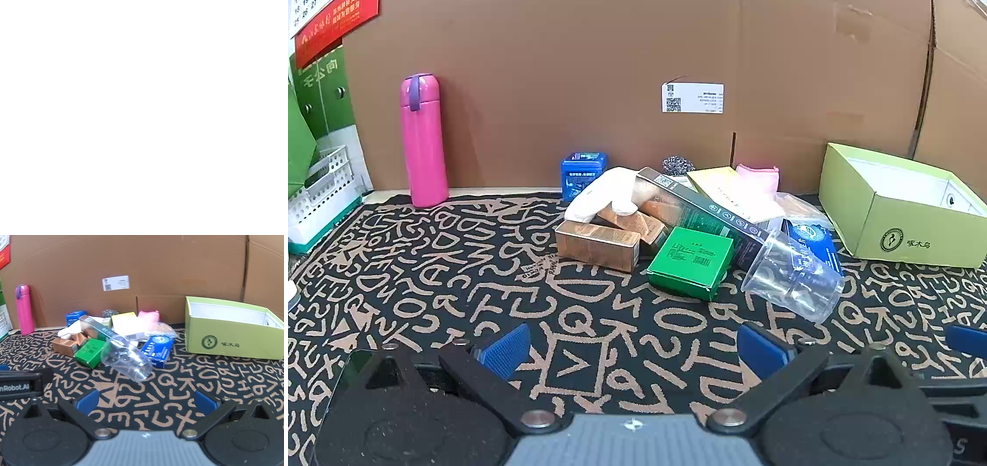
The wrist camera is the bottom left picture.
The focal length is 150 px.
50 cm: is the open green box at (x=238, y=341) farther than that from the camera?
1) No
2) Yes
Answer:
1
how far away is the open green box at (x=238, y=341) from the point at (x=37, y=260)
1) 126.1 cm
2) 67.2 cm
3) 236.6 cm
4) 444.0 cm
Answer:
2
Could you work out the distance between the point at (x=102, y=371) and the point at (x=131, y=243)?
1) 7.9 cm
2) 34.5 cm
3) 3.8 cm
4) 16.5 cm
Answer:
2
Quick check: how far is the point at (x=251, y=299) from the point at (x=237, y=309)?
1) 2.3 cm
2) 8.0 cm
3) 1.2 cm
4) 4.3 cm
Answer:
2
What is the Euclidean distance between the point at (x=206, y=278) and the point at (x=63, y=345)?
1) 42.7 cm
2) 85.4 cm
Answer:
1
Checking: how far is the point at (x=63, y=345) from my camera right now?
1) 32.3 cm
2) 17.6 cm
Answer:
1
